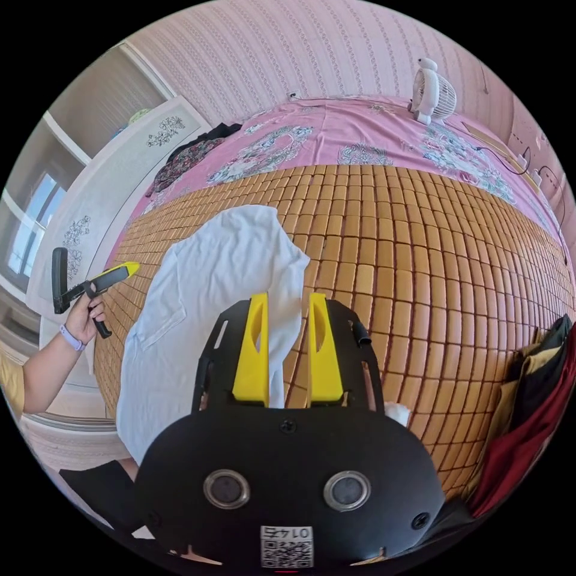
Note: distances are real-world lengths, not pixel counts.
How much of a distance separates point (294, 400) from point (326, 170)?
45.5 centimetres

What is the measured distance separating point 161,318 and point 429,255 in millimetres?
530

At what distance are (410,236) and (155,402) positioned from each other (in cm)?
58.2

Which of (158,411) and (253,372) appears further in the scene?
(158,411)

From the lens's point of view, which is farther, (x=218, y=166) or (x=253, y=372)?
(x=218, y=166)

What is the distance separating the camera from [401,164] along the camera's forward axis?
10.72 inches

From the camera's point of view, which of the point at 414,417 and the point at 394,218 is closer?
the point at 414,417

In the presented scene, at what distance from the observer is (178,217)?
0.48 meters

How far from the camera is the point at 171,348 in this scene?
0.928 ft

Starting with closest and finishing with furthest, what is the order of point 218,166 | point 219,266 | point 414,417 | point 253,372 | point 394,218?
point 253,372
point 414,417
point 394,218
point 219,266
point 218,166

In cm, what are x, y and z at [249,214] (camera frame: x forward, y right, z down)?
(30.3, -7.5, -15.5)

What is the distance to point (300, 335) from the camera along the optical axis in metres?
0.22

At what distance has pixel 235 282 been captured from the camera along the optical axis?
277 mm

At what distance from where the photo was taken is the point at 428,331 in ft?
0.54

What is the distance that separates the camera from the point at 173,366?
10.49 inches

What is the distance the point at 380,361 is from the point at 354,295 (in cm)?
9.1

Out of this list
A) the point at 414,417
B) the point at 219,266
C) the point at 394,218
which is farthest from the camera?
the point at 219,266

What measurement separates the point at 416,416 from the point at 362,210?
0.32 metres

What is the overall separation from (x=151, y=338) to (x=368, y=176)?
604mm

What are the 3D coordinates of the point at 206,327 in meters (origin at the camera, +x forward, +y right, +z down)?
(0.270, -0.142, 0.059)

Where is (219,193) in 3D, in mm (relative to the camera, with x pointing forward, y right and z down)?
(448, -214, -314)

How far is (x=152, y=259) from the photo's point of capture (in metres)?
0.45

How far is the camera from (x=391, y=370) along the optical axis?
0.17 m
